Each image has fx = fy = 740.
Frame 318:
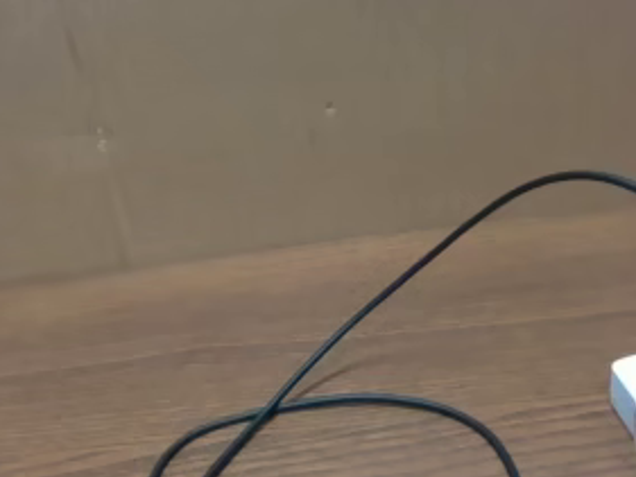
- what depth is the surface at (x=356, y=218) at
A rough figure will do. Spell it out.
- Sixty-three centimetres
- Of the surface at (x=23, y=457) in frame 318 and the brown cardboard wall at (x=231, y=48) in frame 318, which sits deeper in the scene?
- The brown cardboard wall at (x=231, y=48) in frame 318
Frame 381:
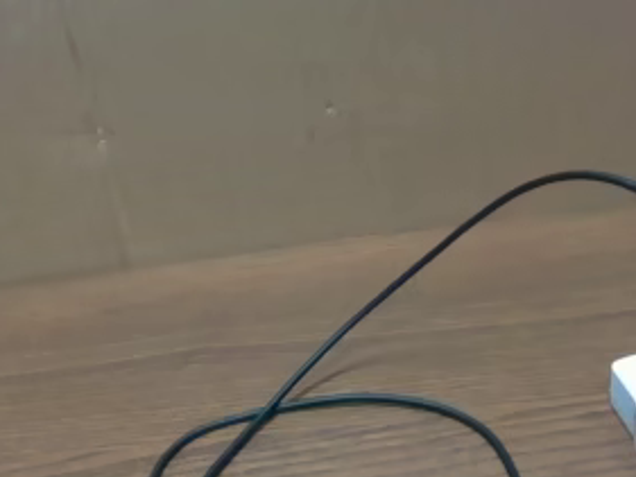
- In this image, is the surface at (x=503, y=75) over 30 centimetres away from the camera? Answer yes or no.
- Yes
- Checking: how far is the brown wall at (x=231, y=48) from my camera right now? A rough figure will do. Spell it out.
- Fifty-eight centimetres
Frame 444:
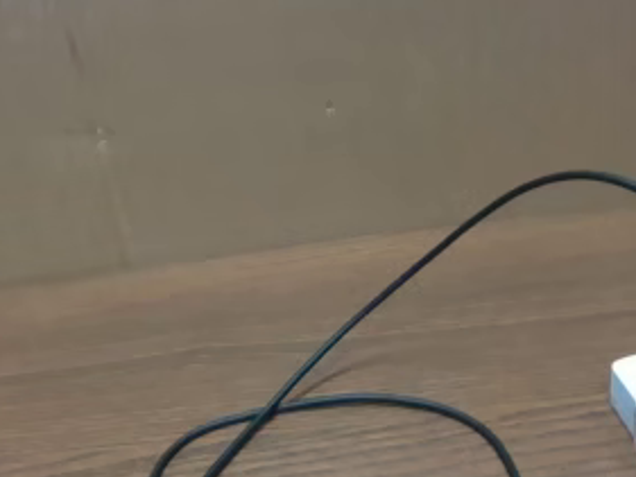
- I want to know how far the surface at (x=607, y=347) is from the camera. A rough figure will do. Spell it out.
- Forty-four centimetres
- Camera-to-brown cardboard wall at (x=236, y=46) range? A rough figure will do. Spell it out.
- Fifty-eight centimetres
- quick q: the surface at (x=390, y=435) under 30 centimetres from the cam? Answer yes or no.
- No
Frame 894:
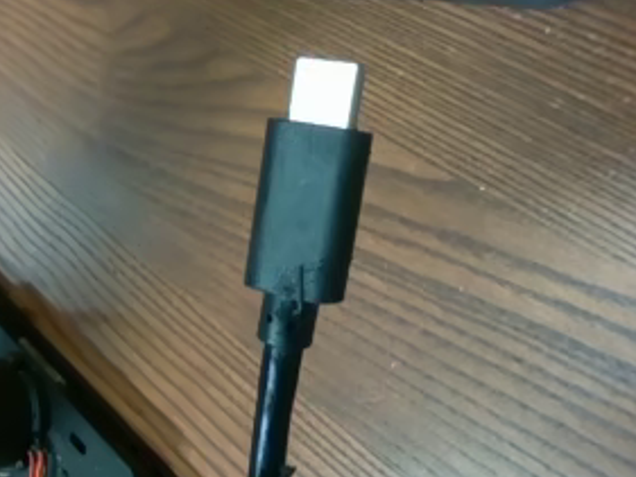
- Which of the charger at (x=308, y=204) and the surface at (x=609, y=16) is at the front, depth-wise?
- The charger at (x=308, y=204)
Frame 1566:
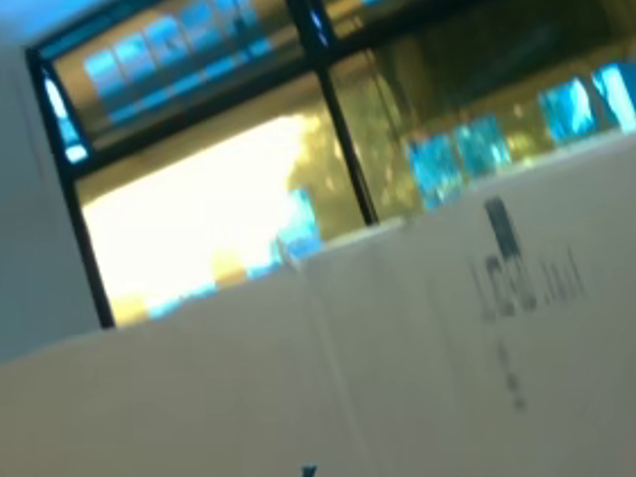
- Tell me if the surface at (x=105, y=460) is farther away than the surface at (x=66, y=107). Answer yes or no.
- No
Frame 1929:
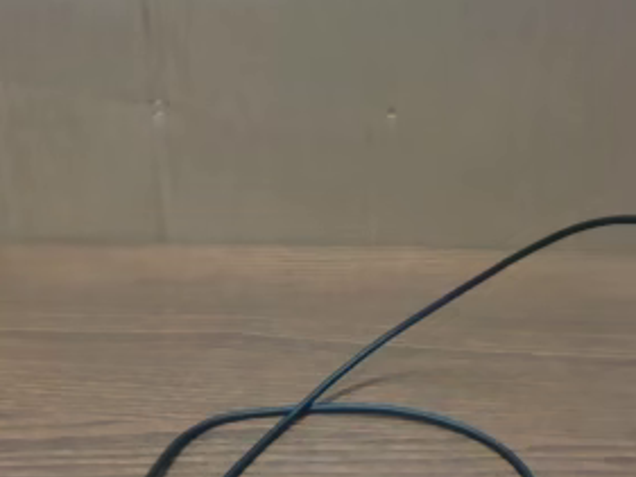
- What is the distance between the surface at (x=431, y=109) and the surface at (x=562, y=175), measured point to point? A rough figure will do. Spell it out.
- Twelve centimetres
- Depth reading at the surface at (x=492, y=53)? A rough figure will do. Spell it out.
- Fifty-seven centimetres
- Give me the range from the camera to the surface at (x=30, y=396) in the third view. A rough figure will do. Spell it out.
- Forty-seven centimetres
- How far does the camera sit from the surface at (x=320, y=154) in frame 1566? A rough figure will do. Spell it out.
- Three hundred thirteen centimetres
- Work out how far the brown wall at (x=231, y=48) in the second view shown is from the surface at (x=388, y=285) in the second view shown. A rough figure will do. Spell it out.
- Twenty-two centimetres
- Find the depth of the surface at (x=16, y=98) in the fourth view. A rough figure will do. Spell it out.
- Forty-eight centimetres
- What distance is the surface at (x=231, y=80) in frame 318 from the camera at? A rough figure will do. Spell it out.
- Fifty-nine centimetres
